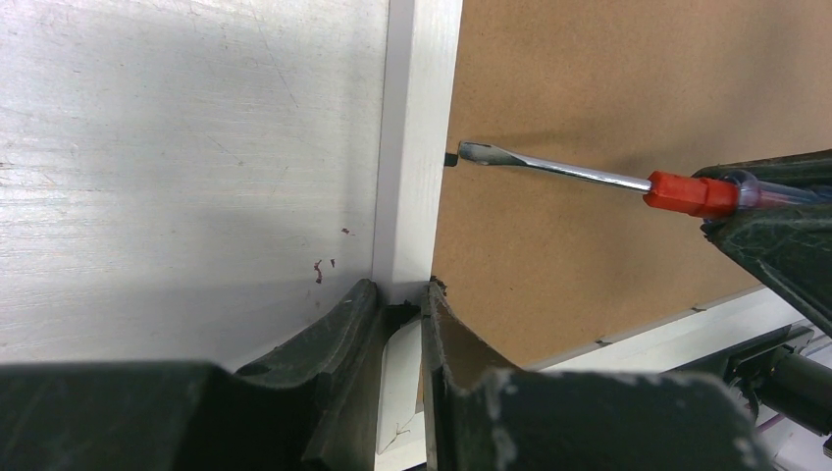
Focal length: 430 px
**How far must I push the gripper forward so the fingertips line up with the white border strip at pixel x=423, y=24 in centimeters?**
4.1cm

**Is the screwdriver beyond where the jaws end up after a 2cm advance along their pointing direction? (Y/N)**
N

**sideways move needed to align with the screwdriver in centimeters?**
right by 9.4cm

